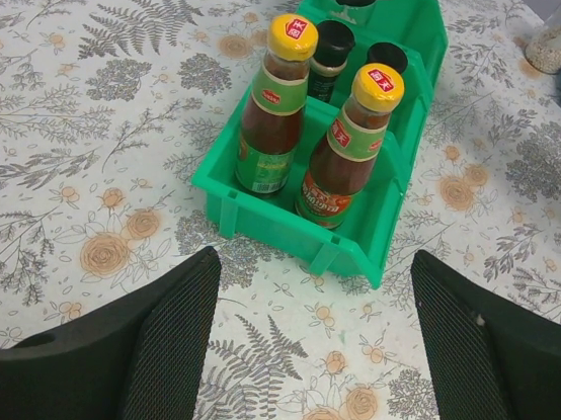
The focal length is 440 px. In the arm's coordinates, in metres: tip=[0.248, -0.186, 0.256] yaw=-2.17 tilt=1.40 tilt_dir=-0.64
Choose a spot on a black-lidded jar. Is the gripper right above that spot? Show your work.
Black-lidded jar: at (328, 63)
Going straight down, the gripper lands at: (252, 369)
Gap right in the image ≈ 0.043 m
Gap up in the image ≈ 0.272 m
Image right, in the arm's axes = (cos(yaw), sin(yaw)) = (cos(-2.17), sin(-2.17)) = (-0.564, -0.826)
Image up, in the arm's axes = (-sin(yaw), cos(yaw)) = (0.826, -0.564)
Move = gap right × image right + gap up × image up = 0.043 × (-0.564, -0.826) + 0.272 × (0.826, -0.564) = (0.200, -0.189) m
New position = tip + move = (0.248, -0.186) + (0.200, -0.189) = (0.448, -0.375) m
Distance to move = √(0.200² + (-0.189)²) = 0.275 m
Lined up (within 0.02 m)? 0.275 ≥ 0.02, so no
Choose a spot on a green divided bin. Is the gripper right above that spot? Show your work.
Green divided bin: at (346, 250)
Going straight down, the gripper lands at: (252, 369)
Gap right in the image ≈ 0.060 m
Gap up in the image ≈ 0.080 m
Image right, in the arm's axes = (cos(yaw), sin(yaw)) = (cos(-2.17), sin(-2.17)) = (-0.564, -0.826)
Image up, in the arm's axes = (-sin(yaw), cos(yaw)) = (0.826, -0.564)
Move = gap right × image right + gap up × image up = 0.060 × (-0.564, -0.826) + 0.080 × (0.826, -0.564) = (0.032, -0.095) m
New position = tip + move = (0.248, -0.186) + (0.032, -0.095) = (0.280, -0.281) m
Distance to move = √(0.032² + (-0.095)²) = 0.100 m
Lined up (within 0.02 m)? 0.100 ≥ 0.02, so no
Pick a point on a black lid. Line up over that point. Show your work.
Black lid: at (334, 33)
Going straight down, the gripper lands at: (252, 369)
Gap right in the image ≈ 0.043 m
Gap up in the image ≈ 0.288 m
Image right, in the arm's axes = (cos(yaw), sin(yaw)) = (cos(-2.17), sin(-2.17)) = (-0.564, -0.826)
Image up, in the arm's axes = (-sin(yaw), cos(yaw)) = (0.826, -0.564)
Move = gap right × image right + gap up × image up = 0.043 × (-0.564, -0.826) + 0.288 × (0.826, -0.564) = (0.214, -0.198) m
New position = tip + move = (0.248, -0.186) + (0.214, -0.198) = (0.462, -0.384) m
Distance to move = √(0.214² + (-0.198)²) = 0.292 m
Lined up already (within 0.02 m)? 0.292 ≥ 0.02, so no
